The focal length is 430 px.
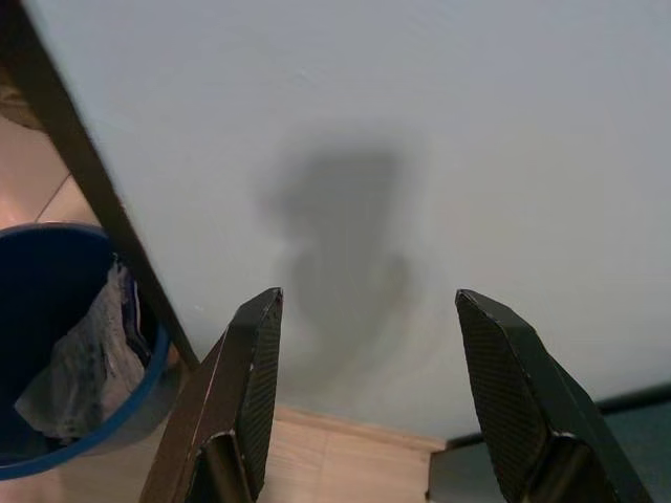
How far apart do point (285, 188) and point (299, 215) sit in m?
0.022

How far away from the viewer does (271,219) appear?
0.778ft

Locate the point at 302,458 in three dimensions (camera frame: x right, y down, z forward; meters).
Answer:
(-0.058, 0.369, 0.749)

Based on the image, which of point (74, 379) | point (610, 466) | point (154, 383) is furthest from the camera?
point (74, 379)

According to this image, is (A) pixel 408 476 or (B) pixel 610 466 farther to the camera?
(A) pixel 408 476

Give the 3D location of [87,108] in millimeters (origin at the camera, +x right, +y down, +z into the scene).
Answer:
(-109, -62, 187)

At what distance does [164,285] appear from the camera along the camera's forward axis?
1.155ft

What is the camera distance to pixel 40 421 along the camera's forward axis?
0.682 m

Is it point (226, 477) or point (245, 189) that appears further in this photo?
point (245, 189)

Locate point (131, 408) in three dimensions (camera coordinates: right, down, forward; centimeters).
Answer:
(-22.9, 17.9, 47.8)

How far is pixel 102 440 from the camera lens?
0.463 metres

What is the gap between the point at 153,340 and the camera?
528 millimetres

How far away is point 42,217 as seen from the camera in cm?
92.8

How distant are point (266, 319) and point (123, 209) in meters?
0.205

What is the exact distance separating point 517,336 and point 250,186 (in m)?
0.162

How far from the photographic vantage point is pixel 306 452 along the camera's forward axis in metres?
0.755

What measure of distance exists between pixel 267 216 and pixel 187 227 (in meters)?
0.058

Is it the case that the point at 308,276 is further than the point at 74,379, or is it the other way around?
the point at 74,379

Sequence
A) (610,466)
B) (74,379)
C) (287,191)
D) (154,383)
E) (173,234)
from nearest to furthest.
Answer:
(610,466), (287,191), (173,234), (154,383), (74,379)

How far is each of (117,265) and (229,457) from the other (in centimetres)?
59.0

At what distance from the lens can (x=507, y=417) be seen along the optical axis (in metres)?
0.080

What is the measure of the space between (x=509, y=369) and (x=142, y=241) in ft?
0.882

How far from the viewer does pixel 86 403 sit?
0.674m
